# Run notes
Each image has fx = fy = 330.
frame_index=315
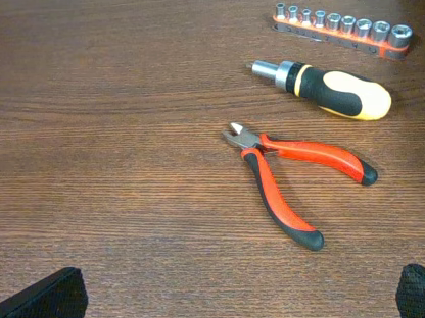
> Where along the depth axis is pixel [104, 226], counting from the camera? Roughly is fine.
around 23 cm
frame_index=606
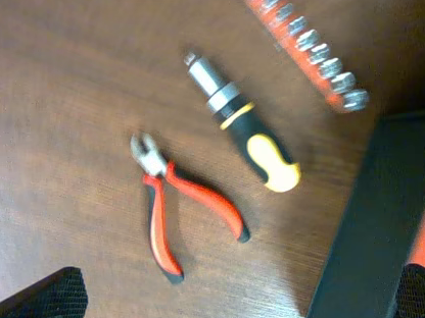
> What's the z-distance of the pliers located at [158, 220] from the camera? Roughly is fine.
around 24 cm
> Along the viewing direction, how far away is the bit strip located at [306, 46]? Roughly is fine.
around 23 cm
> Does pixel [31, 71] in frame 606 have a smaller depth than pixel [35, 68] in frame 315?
yes
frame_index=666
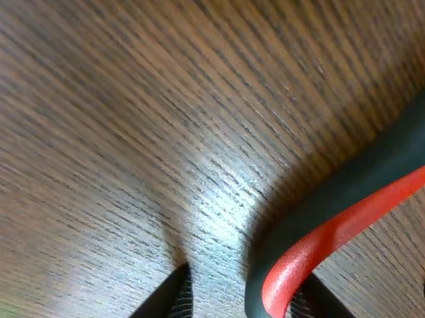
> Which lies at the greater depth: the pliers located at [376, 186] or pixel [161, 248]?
pixel [161, 248]
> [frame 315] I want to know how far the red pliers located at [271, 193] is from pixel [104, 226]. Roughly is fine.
around 12 cm
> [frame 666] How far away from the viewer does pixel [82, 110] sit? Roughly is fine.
around 7 cm
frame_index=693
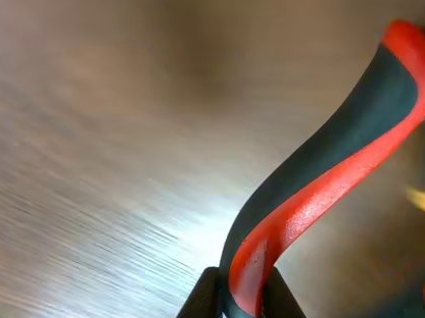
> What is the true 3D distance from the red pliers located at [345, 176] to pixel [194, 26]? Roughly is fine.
around 6 cm
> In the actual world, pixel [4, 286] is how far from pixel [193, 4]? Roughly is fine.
around 13 cm
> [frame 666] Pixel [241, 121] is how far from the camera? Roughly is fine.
around 7 cm
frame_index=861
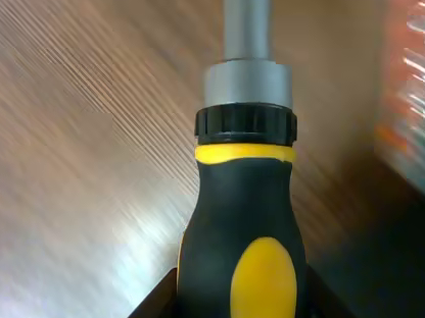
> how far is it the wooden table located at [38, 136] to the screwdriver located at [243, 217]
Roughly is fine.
around 11 cm
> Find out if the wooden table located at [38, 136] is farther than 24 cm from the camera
no
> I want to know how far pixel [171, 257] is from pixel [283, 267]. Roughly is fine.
around 11 cm
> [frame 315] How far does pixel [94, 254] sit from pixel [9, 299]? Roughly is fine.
around 15 cm
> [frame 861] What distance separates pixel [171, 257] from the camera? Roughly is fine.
around 18 cm
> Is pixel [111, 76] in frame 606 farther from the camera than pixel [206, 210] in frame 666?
yes
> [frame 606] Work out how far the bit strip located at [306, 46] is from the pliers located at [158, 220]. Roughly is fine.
around 16 cm
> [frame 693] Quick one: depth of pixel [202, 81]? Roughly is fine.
around 11 cm
